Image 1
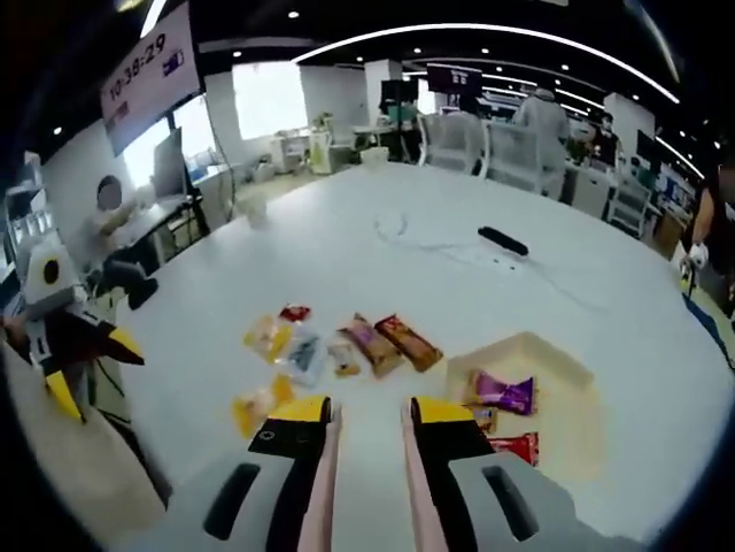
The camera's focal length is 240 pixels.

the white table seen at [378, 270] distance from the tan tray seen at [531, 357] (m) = 0.264
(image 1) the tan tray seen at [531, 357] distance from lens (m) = 0.236
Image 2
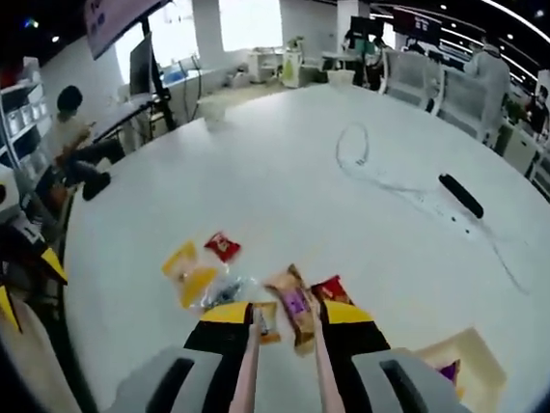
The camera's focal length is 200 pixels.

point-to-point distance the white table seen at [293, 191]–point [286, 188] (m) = 0.014
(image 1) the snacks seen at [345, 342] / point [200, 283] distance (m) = 0.342
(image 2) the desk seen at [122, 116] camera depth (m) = 0.488
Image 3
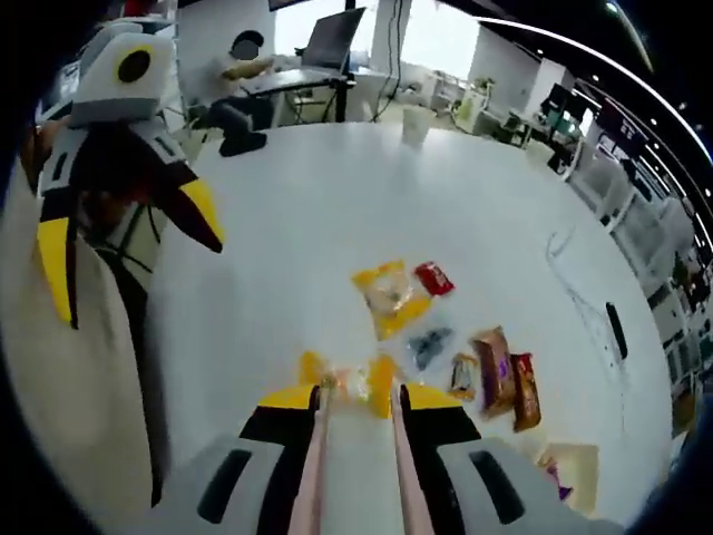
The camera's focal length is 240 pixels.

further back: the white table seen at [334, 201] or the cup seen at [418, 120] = cup
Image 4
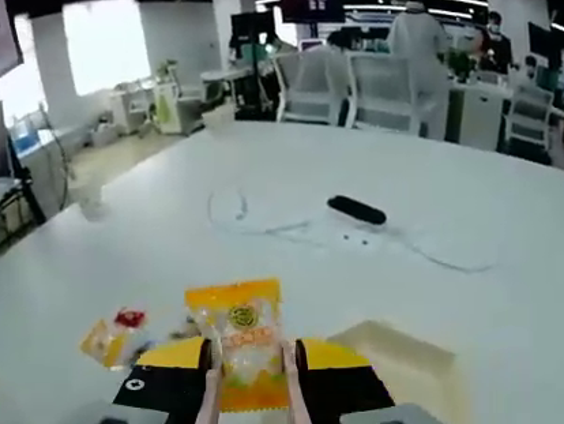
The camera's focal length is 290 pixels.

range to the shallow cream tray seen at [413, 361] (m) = 0.256
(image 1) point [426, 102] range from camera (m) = 3.798
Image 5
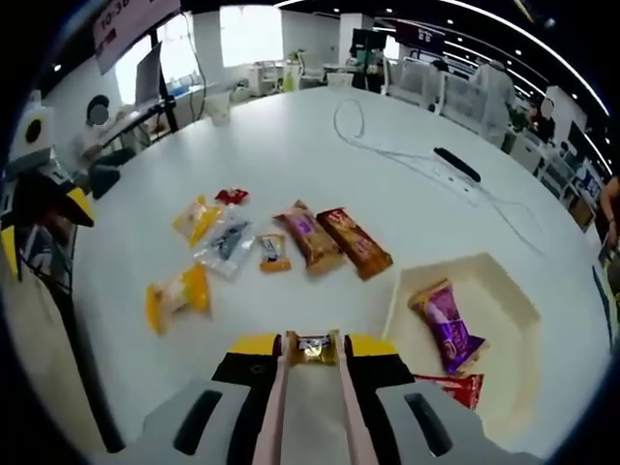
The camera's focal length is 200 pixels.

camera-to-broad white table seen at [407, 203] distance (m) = 0.243
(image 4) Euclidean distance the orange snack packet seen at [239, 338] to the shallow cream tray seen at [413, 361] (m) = 0.230
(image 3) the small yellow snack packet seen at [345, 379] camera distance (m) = 0.161
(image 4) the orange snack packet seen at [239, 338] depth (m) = 0.127
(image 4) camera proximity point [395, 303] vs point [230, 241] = point [395, 303]
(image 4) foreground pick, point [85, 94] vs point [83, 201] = point [83, 201]
